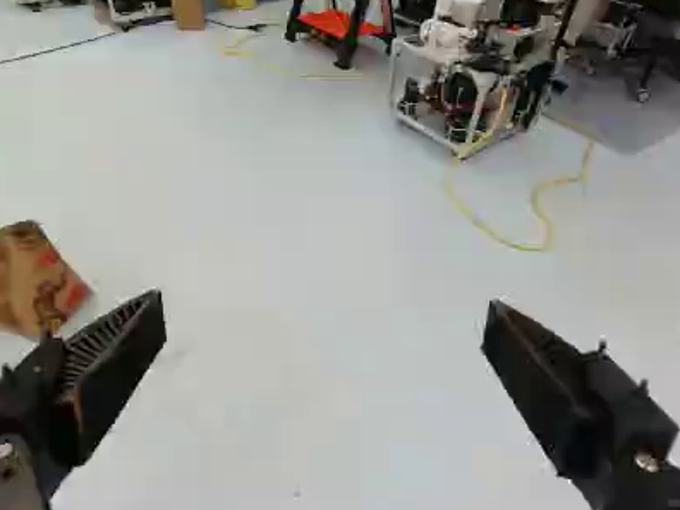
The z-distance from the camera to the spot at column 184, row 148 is 1872 mm.
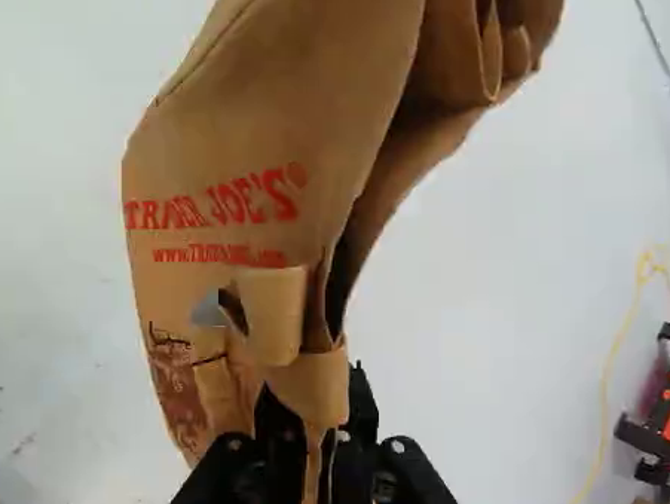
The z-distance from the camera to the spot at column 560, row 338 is 1468 mm.
